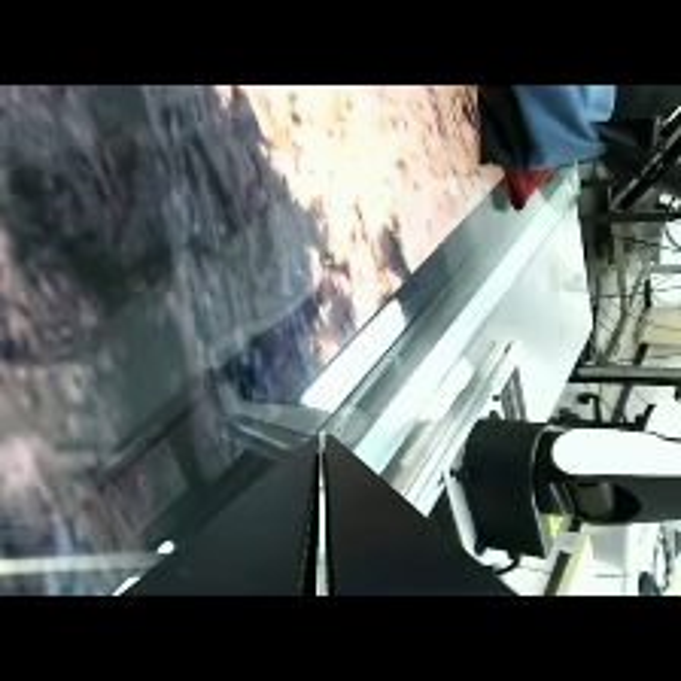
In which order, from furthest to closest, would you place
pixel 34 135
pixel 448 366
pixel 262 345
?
pixel 448 366
pixel 262 345
pixel 34 135

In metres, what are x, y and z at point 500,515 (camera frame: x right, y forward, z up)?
(0.188, 0.753, -0.169)

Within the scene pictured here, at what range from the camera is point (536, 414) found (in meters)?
0.998

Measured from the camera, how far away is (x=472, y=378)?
0.824 m

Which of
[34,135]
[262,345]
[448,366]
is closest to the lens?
[34,135]

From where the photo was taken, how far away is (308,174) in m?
0.560

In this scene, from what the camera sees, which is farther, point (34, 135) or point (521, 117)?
point (521, 117)

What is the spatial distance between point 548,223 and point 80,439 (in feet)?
2.594

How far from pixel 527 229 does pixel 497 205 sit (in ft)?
0.328

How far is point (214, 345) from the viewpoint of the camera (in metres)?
0.485

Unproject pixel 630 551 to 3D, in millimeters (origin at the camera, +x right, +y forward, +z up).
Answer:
(657, 1530, -420)

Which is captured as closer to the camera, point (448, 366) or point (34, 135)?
point (34, 135)

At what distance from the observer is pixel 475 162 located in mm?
811

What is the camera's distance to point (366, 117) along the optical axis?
62.2 centimetres

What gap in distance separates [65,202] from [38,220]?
0.020 meters

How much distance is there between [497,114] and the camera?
0.800m

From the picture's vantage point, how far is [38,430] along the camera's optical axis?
1.233 feet

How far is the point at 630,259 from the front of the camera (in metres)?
3.978

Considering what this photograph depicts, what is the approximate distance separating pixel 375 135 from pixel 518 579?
56.3 centimetres

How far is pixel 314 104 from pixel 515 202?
419 mm

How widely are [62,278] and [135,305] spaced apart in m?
0.053

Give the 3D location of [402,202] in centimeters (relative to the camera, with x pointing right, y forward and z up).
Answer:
(8.0, 68.3, 14.0)

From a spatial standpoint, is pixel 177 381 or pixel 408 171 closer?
pixel 177 381
